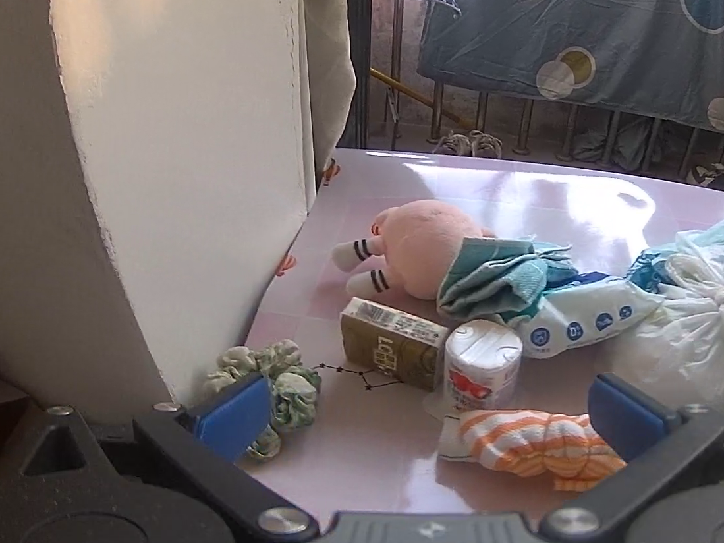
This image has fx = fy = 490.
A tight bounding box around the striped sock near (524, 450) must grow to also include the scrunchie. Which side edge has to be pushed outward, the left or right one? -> left
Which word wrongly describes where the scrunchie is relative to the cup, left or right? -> right
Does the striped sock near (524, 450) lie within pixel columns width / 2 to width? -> yes
